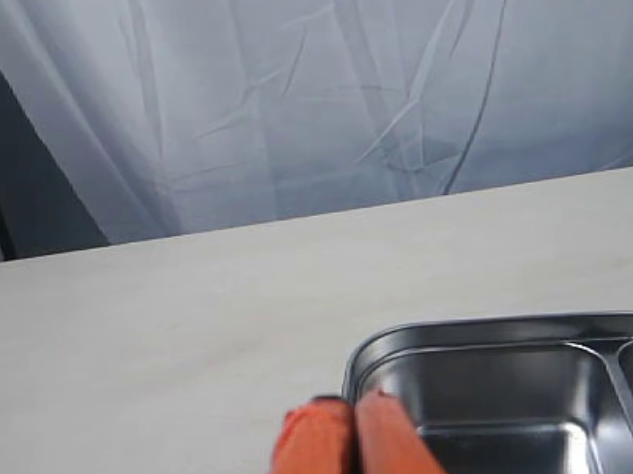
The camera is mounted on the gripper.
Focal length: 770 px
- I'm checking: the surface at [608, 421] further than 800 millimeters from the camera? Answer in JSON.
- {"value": false}
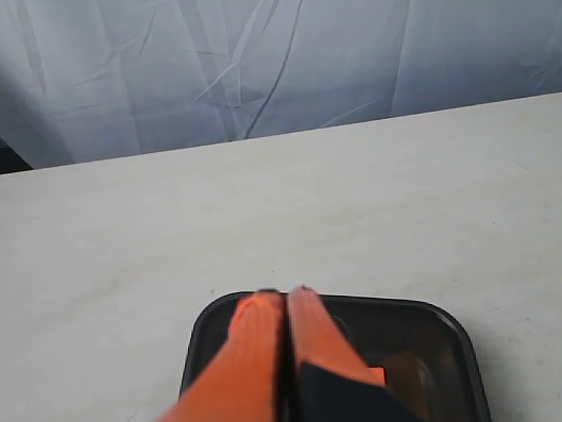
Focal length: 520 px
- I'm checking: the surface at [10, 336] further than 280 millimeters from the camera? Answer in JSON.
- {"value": true}
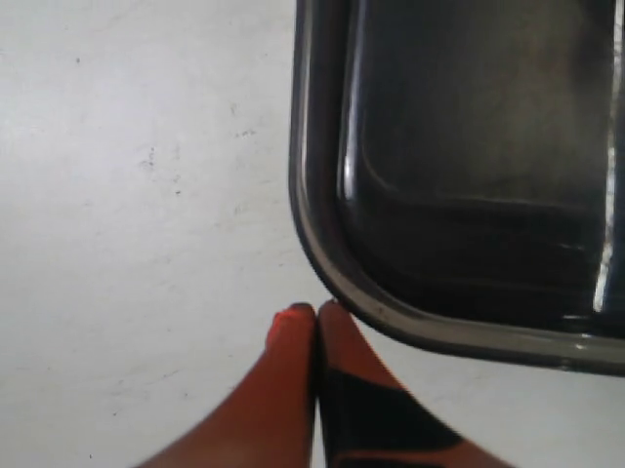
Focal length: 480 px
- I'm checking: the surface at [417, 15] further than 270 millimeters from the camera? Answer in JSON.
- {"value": false}
